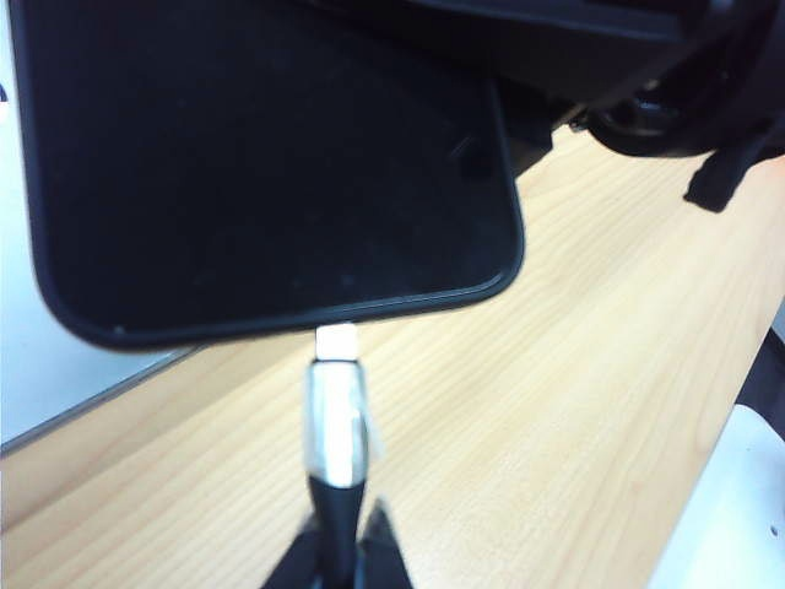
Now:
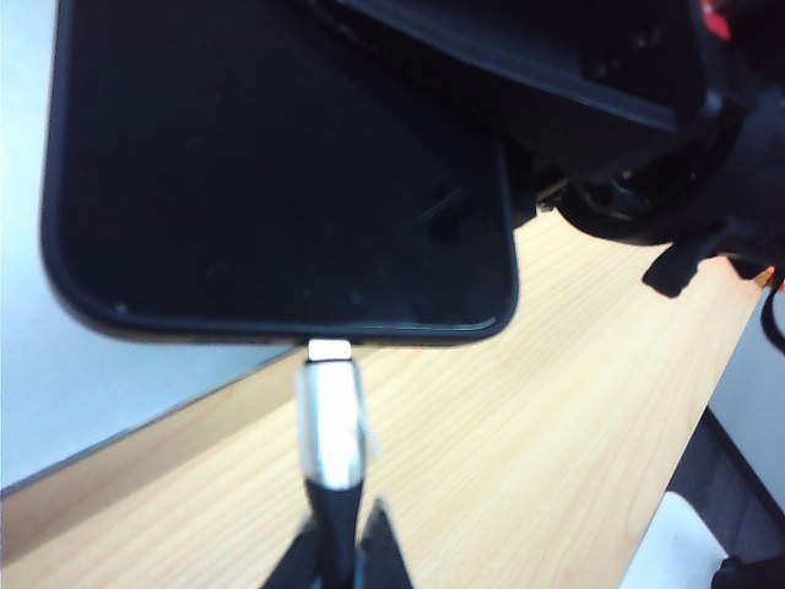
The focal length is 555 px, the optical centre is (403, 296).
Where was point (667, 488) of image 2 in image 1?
[737, 401]
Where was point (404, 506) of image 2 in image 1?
[459, 425]
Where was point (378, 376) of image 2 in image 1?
hidden
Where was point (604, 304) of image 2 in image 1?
[658, 217]
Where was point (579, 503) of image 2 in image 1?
[643, 418]
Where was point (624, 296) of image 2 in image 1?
[679, 207]
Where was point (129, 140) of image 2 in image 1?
on the gripper
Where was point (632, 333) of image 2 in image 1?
[690, 244]
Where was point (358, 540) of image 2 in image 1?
on the gripper
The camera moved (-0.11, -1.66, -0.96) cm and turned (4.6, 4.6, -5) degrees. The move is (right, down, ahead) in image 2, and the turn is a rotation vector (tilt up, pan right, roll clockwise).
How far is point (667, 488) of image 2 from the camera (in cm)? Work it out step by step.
Same point in image 1: (737, 401)
Lens distortion: small
Corrected for the turn = (737, 401) rotated by (-4.6, -4.6, 5) degrees = (673, 469)
Parallax in y = 469 - 488 = -19 px
Pixels from centre = 469 - 296 = 173 px
Depth = (focal length × move down - pixels from centre × move ahead) / parallax = (555 × (-1.66) - 173 × (-0.96)) / (-19) = (-921.3 - (-166.08)) / (-19) = -755.22 / (-19) = 39.7 cm
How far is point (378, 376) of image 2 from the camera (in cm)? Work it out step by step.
Same point in image 1: hidden, so can't triangulate
Depth by eye ≈ 28.3 cm
